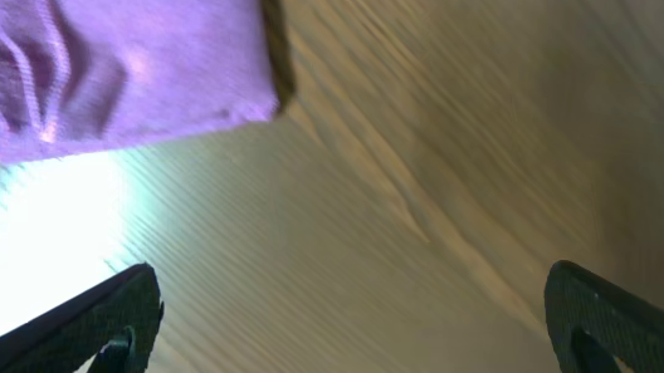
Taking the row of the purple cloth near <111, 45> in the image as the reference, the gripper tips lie below it.
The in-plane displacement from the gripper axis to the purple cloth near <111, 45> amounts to 12.7 centimetres to the left and 2.9 centimetres up.
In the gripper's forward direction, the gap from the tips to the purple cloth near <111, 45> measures 14.8 centimetres.
